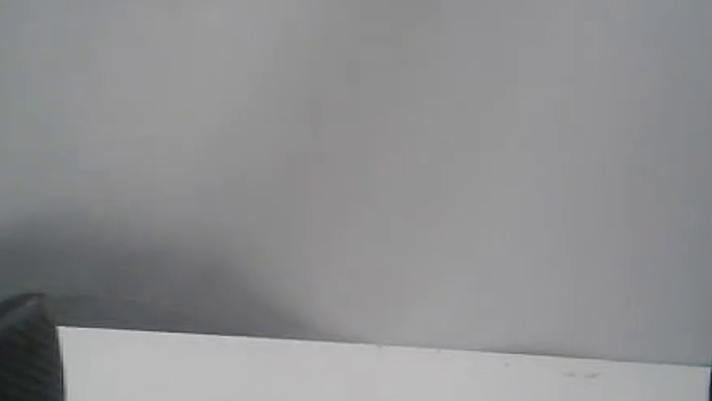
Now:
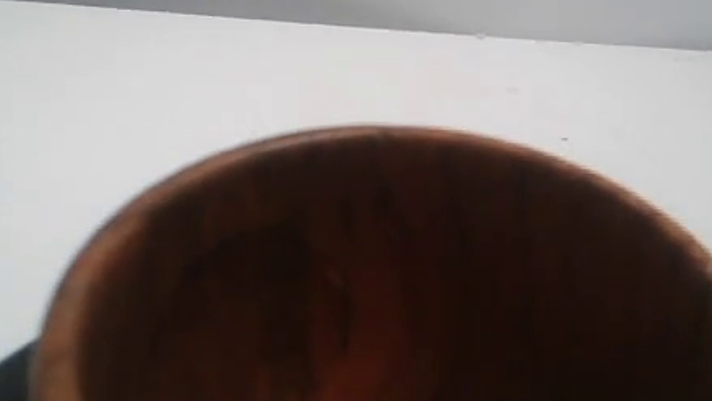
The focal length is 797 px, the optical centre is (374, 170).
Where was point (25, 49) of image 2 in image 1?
[87, 380]
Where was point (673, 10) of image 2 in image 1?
[493, 319]
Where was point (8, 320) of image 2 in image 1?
out of view
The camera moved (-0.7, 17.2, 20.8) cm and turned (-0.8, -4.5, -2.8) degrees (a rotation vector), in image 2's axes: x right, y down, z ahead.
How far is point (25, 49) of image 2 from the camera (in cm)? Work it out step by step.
Match in image 1: (87, 380)
Lens distortion: small
With the camera's turn undone = (87, 380) rotated by (0.8, 4.5, 2.8) degrees = (147, 351)
Shift in y = 351 - 49 = 302 px
Pixels from centre = 351 - 170 = 181 px
Depth = (focal length · move down - pixels from centre · move ahead) / shift = (797 · 17.2 - 181 · 20.8) / 302 = (13708.4 - 3764.8) / 302 = 9943.6 / 302 = 32.9 cm
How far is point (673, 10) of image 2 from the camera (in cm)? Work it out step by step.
Match in image 1: (493, 319)
Lens distortion: small
With the camera's turn undone = (493, 319) rotated by (0.8, 4.5, 2.8) degrees = (550, 317)
Shift in y = 317 - 10 = 307 px
Pixels from centre = 317 - 170 = 147 px
Depth = (focal length · move down - pixels from centre · move ahead) / shift = (797 · 17.2 - 147 · 20.8) / 307 = (13708.4 - 3057.6) / 307 = 10650.8 / 307 = 34.7 cm
